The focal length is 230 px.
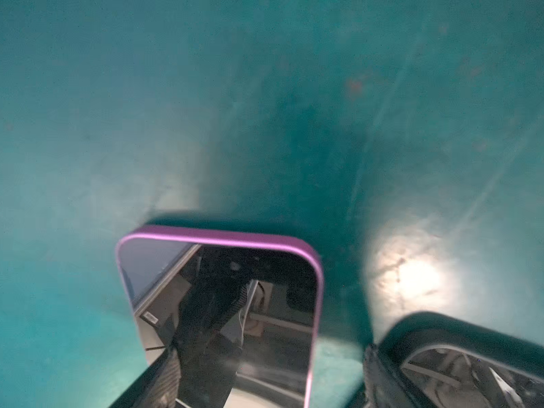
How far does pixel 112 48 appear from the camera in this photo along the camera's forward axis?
0.213ft

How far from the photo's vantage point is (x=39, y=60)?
0.07 metres

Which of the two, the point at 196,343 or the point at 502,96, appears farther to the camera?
the point at 196,343

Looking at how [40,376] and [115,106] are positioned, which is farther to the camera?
[40,376]

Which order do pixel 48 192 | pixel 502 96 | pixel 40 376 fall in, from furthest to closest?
pixel 40 376 → pixel 48 192 → pixel 502 96

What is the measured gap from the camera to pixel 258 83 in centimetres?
6.4

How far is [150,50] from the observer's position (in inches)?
2.52

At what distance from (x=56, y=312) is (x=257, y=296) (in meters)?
0.10

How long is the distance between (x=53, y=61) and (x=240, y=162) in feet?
0.19

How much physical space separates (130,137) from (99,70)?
17 millimetres

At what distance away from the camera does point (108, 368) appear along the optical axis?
0.11 meters

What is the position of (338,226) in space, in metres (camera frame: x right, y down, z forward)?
(0.021, 0.007, 0.073)

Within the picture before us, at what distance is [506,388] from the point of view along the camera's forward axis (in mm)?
77

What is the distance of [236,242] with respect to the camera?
77 mm

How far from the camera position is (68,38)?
6.5cm

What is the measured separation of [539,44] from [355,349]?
98 mm

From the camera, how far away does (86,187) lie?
0.08 meters

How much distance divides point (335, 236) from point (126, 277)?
0.08 metres

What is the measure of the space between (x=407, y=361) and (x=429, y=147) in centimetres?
7.0

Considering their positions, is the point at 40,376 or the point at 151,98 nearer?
the point at 151,98

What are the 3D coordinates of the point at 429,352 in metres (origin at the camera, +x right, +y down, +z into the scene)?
(0.057, 0.050, 0.078)

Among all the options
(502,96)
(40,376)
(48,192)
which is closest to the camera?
(502,96)

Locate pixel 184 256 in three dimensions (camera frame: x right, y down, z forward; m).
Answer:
(-0.032, 0.018, 0.082)
